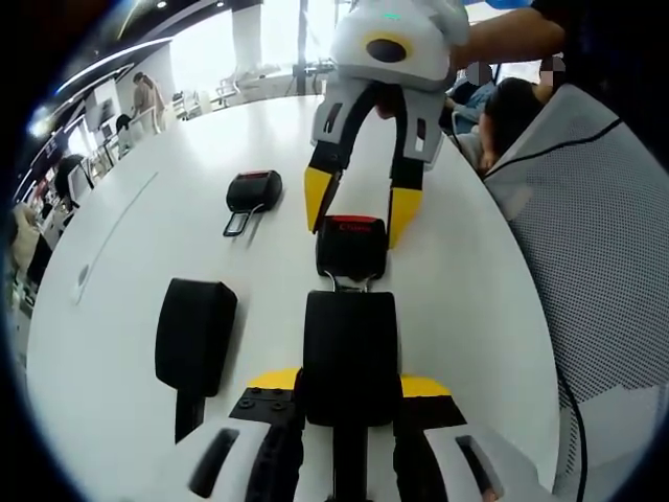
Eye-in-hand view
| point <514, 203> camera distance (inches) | 8.4 |
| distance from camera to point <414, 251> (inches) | 6.7 |
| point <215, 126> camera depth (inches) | 15.1 |
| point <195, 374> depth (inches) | 3.6 |
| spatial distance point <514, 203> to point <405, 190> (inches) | 7.5 |
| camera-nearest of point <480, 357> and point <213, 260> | point <480, 357> |
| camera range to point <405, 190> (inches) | 5.6 |
